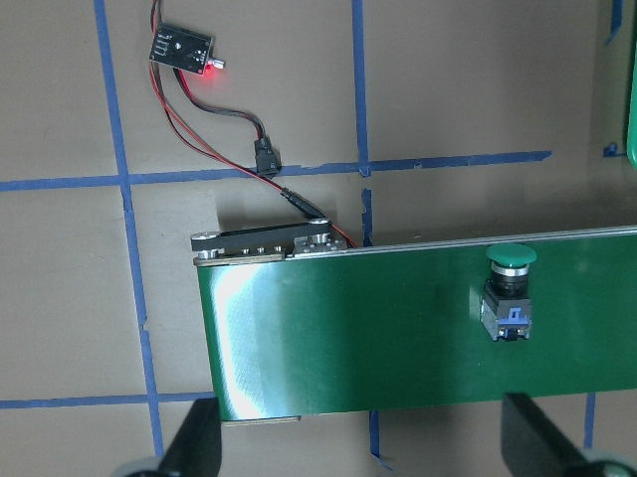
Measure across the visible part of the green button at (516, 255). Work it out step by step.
Real span ≈ 3.9 cm
Edge pixels: (487, 255), (535, 255)
Apparent span = 535 - 487 = 48 px
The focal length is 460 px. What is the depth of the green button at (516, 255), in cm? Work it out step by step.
Depth = focal length × real span / apparent span = 460 × 3.9 / 48 = 37.4 cm
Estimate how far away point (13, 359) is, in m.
0.499
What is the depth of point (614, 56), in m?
0.438
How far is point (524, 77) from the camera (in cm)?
44.2
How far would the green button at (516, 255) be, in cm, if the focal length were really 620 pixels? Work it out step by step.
Depth = focal length × real span / apparent span = 620 × 3.9 / 48 = 50.4 cm
